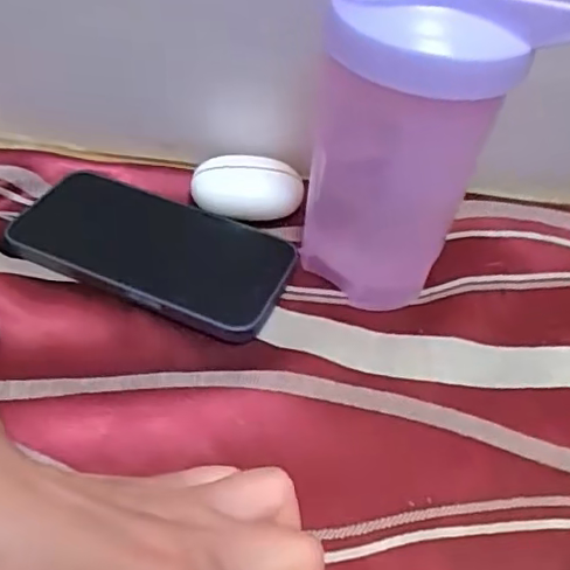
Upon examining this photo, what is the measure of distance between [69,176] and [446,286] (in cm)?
22.3

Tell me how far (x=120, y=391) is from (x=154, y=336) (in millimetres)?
34

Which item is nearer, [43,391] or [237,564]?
[237,564]

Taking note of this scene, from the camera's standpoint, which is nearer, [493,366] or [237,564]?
[237,564]

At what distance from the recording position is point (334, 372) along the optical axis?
1.040ft

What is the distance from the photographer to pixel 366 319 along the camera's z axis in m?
0.347

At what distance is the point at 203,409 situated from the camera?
295 mm

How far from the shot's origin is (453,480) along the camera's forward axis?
28.9 centimetres

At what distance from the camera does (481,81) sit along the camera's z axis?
249mm

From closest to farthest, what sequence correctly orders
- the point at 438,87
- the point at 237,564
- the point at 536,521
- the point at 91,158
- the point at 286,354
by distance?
the point at 237,564, the point at 438,87, the point at 536,521, the point at 286,354, the point at 91,158

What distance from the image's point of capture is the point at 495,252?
0.381 metres

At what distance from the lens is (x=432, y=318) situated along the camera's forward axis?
0.348 metres

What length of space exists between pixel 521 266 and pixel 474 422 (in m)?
0.110

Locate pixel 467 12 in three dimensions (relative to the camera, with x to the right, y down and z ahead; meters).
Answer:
(0.069, -0.103, 0.246)

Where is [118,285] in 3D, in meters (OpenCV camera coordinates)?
(-0.083, 0.000, 0.328)

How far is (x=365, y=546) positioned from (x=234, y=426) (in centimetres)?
6.9

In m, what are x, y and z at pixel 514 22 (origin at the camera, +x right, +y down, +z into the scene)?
(0.086, -0.099, 0.246)

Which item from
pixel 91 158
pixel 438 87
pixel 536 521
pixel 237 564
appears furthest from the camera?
pixel 91 158

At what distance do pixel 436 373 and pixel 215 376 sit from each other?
0.345 ft

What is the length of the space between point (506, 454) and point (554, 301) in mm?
105

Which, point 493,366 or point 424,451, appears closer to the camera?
point 424,451

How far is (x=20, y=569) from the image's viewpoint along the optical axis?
195mm

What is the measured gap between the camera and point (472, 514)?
0.920 feet
